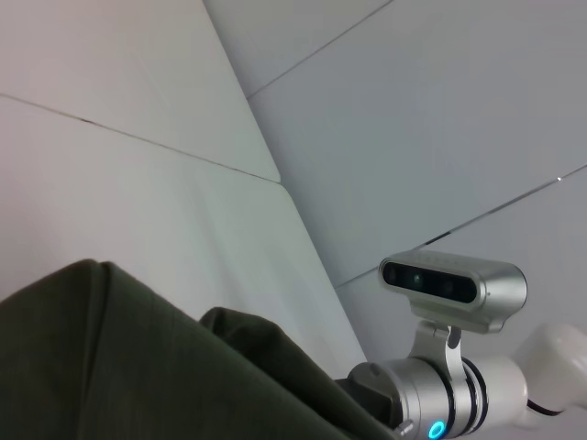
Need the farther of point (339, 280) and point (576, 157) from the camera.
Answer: point (339, 280)
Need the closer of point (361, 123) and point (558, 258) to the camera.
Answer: point (558, 258)
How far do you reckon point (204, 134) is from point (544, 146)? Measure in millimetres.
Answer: roughly 491 millimetres
